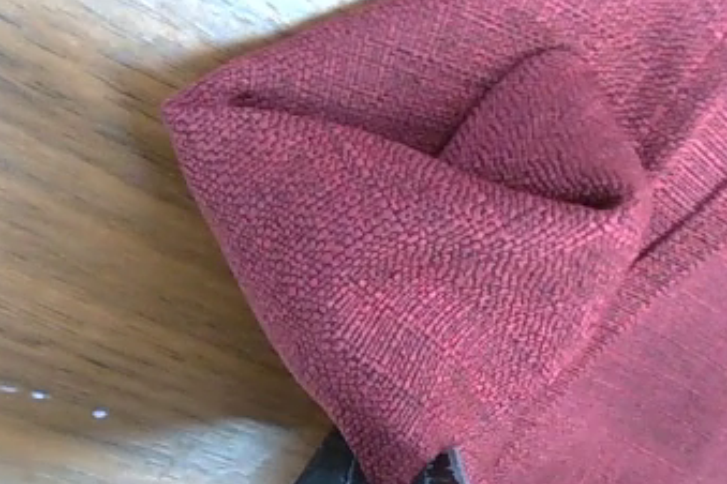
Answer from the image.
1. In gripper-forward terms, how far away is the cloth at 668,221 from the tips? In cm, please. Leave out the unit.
3.5
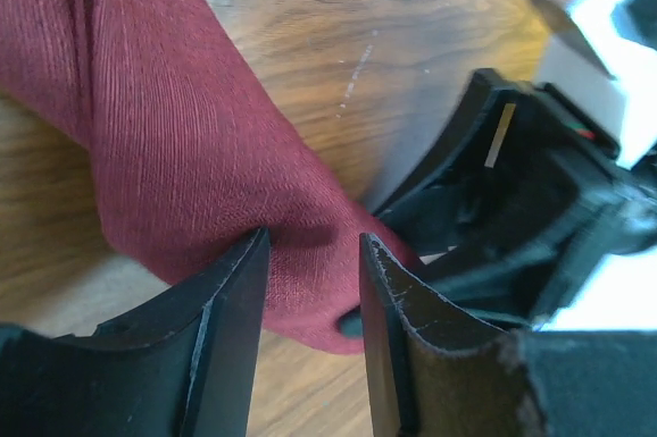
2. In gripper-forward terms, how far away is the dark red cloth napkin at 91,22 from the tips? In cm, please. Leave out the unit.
2.0
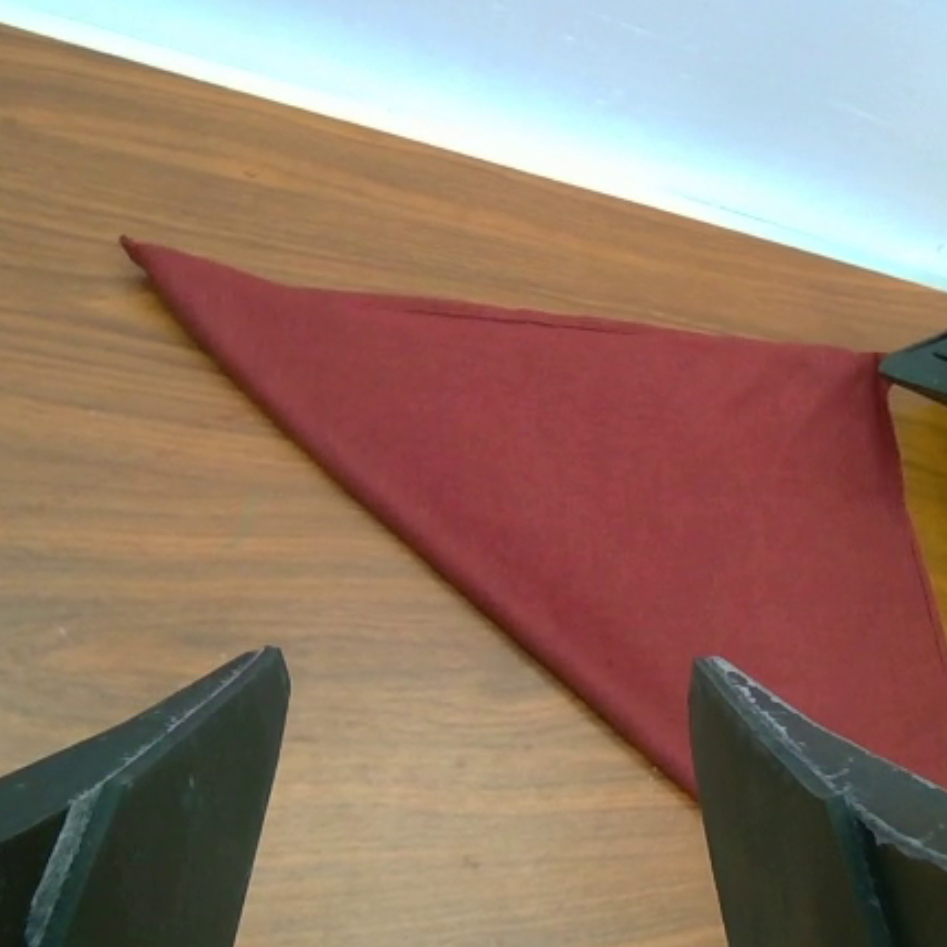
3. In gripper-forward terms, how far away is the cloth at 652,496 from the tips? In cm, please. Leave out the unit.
26.9
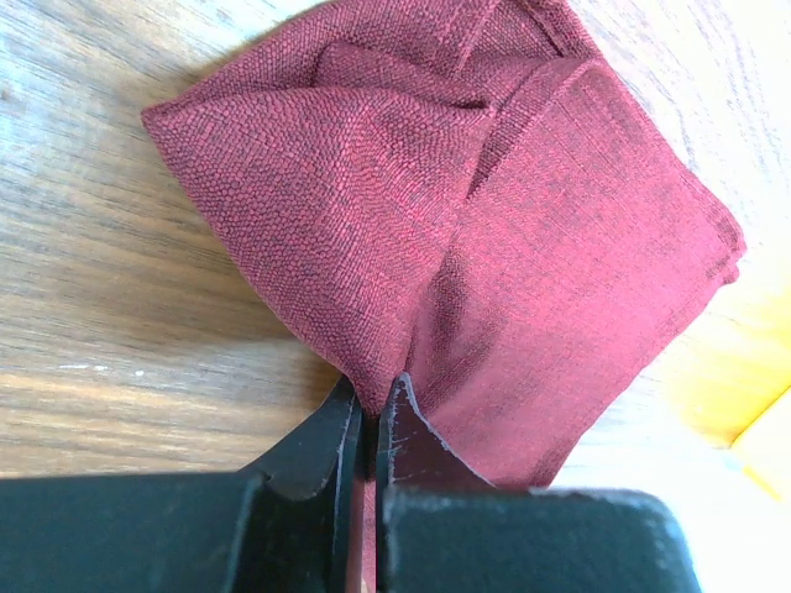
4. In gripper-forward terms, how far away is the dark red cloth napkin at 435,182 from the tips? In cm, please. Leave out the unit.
2.4
